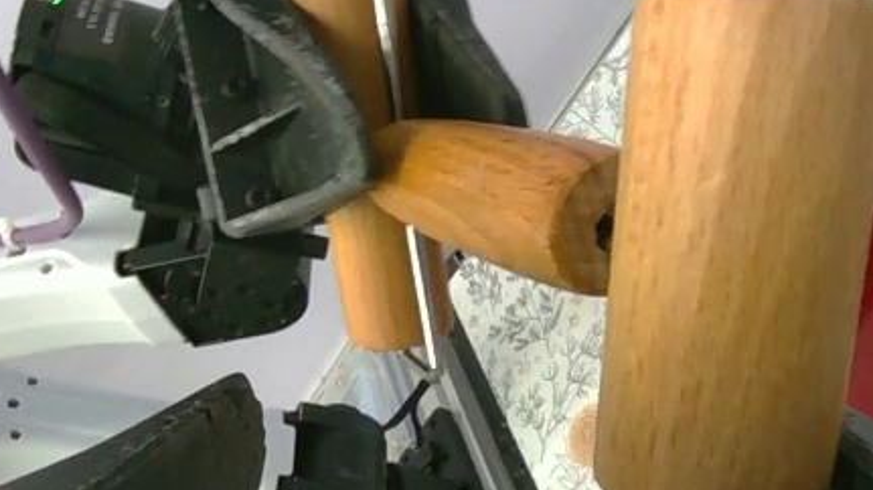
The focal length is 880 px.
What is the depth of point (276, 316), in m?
0.376
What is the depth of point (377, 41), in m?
0.206
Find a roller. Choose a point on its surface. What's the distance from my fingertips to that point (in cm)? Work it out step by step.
Where the fingertips would meet: at (505, 389), depth ≈ 14.9 cm
Roller: at (762, 73), depth ≈ 9.1 cm
Forward = object depth - fingertip depth = 9.1 - 14.9 = -5.8 cm
Right of the fingertips ≈ 2.7 cm
Down from the fingertips ≈ -4.0 cm
Distance = sqrt(forward^2 + right^2 + down^2) = sqrt((-5.8)^2 + 2.7^2 + (-4.0)^2) = 7.5 cm
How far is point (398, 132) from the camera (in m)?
0.190
